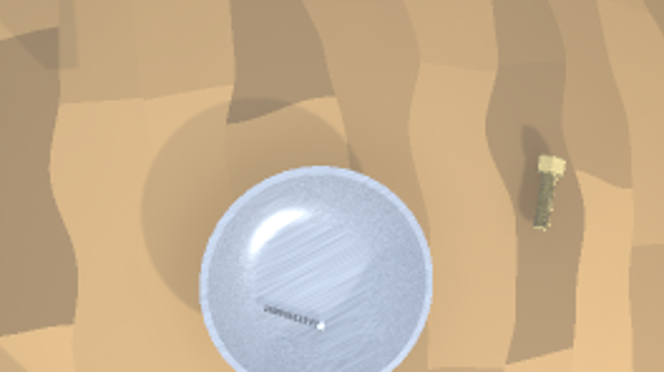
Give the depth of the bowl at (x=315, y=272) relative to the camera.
0.222 m
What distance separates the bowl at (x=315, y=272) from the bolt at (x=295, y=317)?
0.020 m
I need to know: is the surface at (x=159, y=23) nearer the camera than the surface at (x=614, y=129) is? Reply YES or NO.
YES
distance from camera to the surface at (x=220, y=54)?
0.223 m
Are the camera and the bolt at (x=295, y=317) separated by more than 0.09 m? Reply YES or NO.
YES
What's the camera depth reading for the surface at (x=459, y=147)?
0.241 m
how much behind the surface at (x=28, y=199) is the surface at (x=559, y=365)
0.043 m
